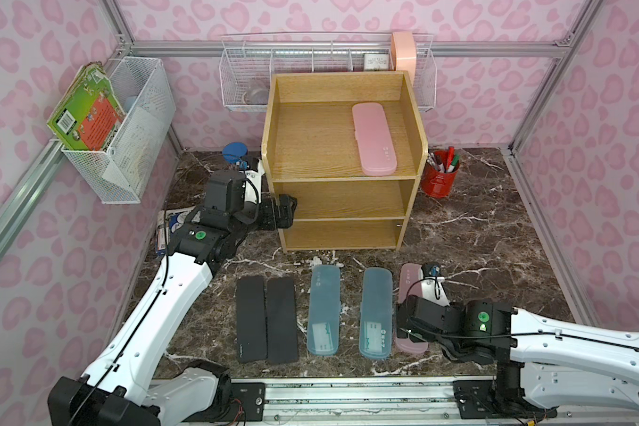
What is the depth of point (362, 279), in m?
0.920
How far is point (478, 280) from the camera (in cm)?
92.6
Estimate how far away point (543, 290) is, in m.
0.906
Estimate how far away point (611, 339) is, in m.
0.458
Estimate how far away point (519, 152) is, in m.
1.267
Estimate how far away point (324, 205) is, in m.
0.877
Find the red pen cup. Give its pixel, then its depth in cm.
(437, 179), 105.8 cm
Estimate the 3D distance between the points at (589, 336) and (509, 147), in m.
0.907
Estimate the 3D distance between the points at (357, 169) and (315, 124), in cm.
16.8
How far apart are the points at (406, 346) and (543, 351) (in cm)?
37.7
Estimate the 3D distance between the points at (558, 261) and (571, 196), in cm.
19.0
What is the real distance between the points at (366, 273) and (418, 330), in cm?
35.7
